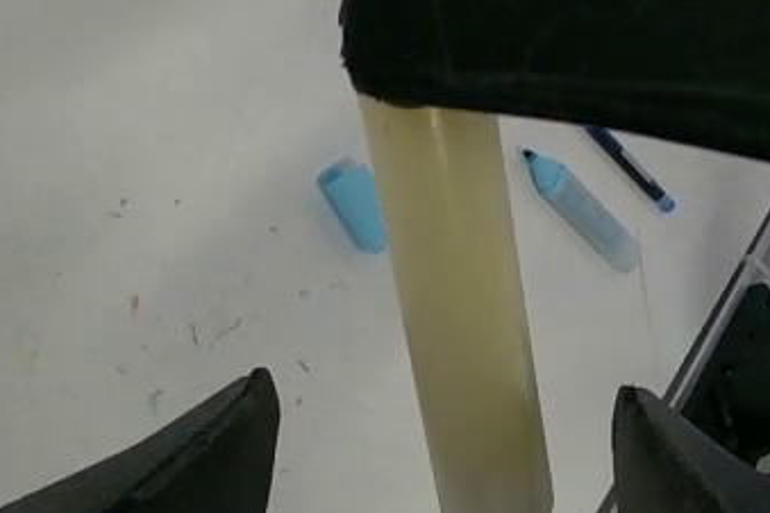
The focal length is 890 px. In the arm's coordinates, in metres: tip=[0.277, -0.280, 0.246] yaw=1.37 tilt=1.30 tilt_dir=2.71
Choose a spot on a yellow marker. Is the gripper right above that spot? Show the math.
Yellow marker: pixel (434, 155)
Where the gripper would land: (445, 402)
Gap right in the picture ≈ -0.031 m
Gap up in the picture ≈ 0.020 m
Picture right, in the arm's axes = (cos(yaw), sin(yaw)) = (cos(1.37), sin(1.37)) = (0.199, 0.980)
Picture up, in the arm's axes = (-sin(yaw), cos(yaw)) = (-0.980, 0.199)
Move = gap right · picture right + gap up · picture up = -0.031 · (0.199, 0.980) + 0.020 · (-0.980, 0.199) = (-0.026, -0.026) m
New position = tip + move = (0.277, -0.280) + (-0.026, -0.026) = (0.251, -0.306) m
Length of the move = √((-0.026)² + (-0.026)²) = 0.037 m
Lined up (within 0.02 m)? 0.037 ≥ 0.02, so no
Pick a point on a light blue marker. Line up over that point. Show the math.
Light blue marker: pixel (562, 189)
Where the gripper would land: (445, 402)
Gap right in the picture ≈ 0.246 m
Gap up in the picture ≈ 0.199 m
Picture right, in the arm's axes = (cos(yaw), sin(yaw)) = (cos(1.37), sin(1.37)) = (0.199, 0.980)
Picture up, in the arm's axes = (-sin(yaw), cos(yaw)) = (-0.980, 0.199)
Move = gap right · picture right + gap up · picture up = 0.246 · (0.199, 0.980) + 0.199 · (-0.980, 0.199) = (-0.146, 0.281) m
New position = tip + move = (0.277, -0.280) + (-0.146, 0.281) = (0.131, 0.001) m
Length of the move = √((-0.146)² + 0.281²) = 0.317 m
Lined up before the move (within 0.02 m)? 0.317 ≥ 0.02, so no
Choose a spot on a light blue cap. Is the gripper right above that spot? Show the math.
Light blue cap: pixel (344, 182)
Where the gripper would land: (445, 402)
Gap right in the picture ≈ 0.101 m, ignoring height (the point only appears left of the landing spot because of the viewpoint)
Gap up in the picture ≈ 0.156 m
Picture right, in the arm's axes = (cos(yaw), sin(yaw)) = (cos(1.37), sin(1.37)) = (0.199, 0.980)
Picture up, in the arm's axes = (-sin(yaw), cos(yaw)) = (-0.980, 0.199)
Move = gap right · picture right + gap up · picture up = 0.101 · (0.199, 0.980) + 0.156 · (-0.980, 0.199) = (-0.133, 0.130) m
New position = tip + move = (0.277, -0.280) + (-0.133, 0.130) = (0.144, -0.150) m
Length of the move = √((-0.133)² + 0.130²) = 0.186 m
Lined up (within 0.02 m)? 0.186 ≥ 0.02, so no
